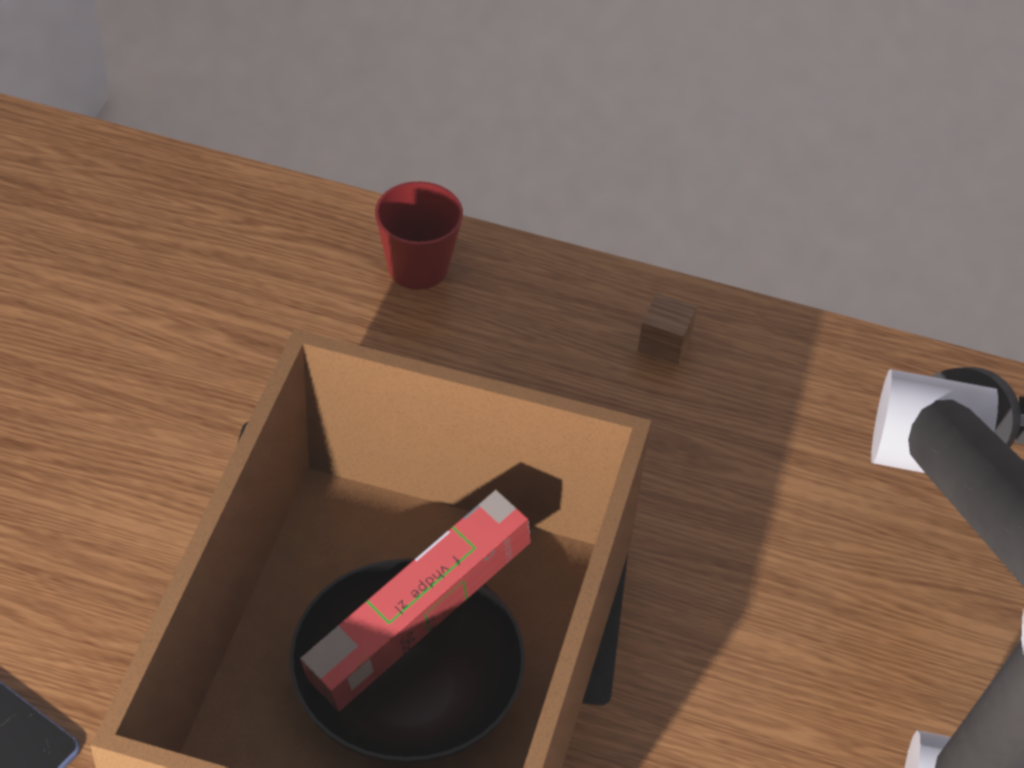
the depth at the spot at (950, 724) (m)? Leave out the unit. 1.57
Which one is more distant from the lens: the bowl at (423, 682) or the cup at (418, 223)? cup
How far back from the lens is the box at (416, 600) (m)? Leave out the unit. 1.52
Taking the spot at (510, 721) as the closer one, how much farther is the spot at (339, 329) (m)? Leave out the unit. 0.26
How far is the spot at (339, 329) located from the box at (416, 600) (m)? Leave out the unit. 0.38
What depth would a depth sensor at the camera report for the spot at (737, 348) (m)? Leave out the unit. 1.82
